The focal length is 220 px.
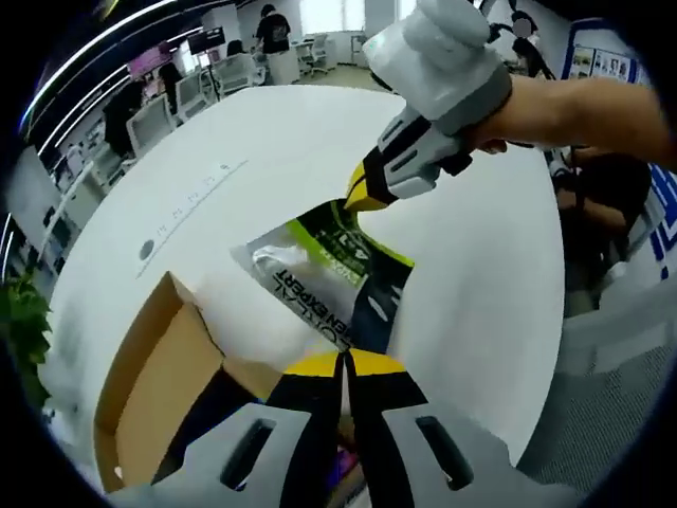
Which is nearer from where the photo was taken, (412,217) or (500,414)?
(500,414)

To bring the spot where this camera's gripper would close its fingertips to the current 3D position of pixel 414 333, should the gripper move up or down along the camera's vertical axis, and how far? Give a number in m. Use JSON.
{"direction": "down", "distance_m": 0.027}

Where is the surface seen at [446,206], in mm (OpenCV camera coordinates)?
(135, -60, 275)

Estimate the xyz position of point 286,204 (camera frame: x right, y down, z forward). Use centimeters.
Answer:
(-8.1, -6.3, 29.1)

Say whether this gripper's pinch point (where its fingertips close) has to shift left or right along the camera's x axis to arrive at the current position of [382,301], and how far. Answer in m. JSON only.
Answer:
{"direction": "right", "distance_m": 0.034}

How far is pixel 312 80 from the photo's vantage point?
3017mm

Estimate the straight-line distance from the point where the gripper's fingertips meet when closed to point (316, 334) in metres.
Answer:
0.083

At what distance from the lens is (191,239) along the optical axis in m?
0.272

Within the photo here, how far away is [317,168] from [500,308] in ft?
1.032

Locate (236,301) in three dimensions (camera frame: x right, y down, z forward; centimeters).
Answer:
(-12.0, 5.4, 22.1)

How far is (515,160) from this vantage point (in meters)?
0.343

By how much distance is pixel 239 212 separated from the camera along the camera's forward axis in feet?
0.956

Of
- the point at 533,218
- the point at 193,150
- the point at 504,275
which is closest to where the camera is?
the point at 504,275

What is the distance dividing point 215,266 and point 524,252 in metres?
0.402

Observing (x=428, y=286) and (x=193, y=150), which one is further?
(x=193, y=150)

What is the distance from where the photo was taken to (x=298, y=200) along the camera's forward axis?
29.4 cm

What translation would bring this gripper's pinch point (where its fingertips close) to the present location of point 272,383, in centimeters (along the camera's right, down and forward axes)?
(-4.8, 4.0, 0.4)

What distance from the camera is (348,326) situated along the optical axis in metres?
0.158

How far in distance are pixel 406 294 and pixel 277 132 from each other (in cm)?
41.1

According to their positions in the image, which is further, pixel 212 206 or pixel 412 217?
pixel 212 206

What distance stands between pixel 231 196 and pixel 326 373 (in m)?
0.319

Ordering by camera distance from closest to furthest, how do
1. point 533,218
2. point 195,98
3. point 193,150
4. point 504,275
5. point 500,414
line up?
point 500,414, point 504,275, point 533,218, point 193,150, point 195,98

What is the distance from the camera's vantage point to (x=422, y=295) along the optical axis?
0.701 feet

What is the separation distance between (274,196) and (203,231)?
0.119m

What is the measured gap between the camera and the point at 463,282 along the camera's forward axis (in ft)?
0.713

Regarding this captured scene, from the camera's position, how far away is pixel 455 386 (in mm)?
162

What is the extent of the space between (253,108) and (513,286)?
749mm
